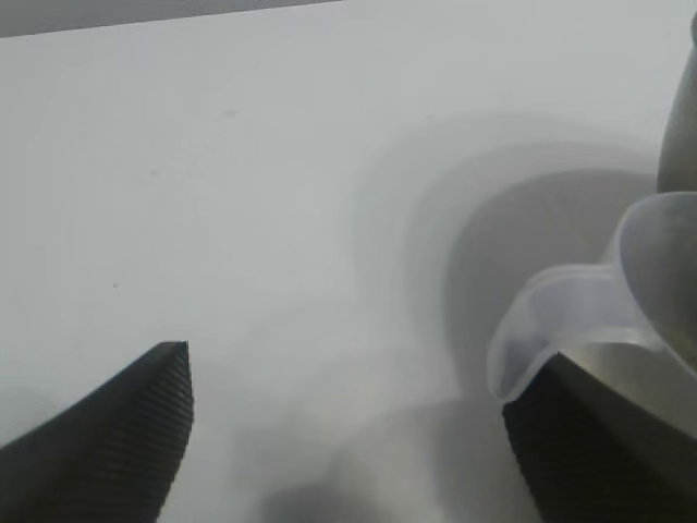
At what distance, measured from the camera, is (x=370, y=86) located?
318mm

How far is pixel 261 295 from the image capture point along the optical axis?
21.1cm

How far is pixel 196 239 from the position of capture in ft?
0.731

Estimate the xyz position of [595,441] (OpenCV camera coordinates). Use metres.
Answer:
(0.036, 0.029, 0.084)

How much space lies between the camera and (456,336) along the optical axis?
0.695 ft

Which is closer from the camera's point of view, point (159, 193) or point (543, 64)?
point (159, 193)

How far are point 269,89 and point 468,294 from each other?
0.158 metres

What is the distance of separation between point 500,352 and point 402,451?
5.4 cm

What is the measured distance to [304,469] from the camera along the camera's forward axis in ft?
0.561

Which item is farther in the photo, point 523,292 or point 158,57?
point 158,57

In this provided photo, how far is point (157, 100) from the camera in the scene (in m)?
0.278

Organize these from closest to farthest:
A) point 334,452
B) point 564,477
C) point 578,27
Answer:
point 564,477 < point 334,452 < point 578,27

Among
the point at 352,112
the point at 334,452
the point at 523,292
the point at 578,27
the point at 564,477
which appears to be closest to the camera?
the point at 564,477

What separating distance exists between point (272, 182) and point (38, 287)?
102mm

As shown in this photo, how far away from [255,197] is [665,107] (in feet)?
0.839

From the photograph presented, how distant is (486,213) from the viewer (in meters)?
0.260

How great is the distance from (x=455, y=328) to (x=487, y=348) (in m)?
0.014

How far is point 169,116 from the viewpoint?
0.890 feet

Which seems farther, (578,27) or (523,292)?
(578,27)

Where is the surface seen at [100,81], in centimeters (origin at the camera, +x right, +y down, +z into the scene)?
(-12.8, -8.4, 28.2)

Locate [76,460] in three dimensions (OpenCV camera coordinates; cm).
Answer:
(-3.7, 2.8, 7.4)

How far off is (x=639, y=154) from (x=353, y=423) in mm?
224

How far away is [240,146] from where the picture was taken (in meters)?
0.265
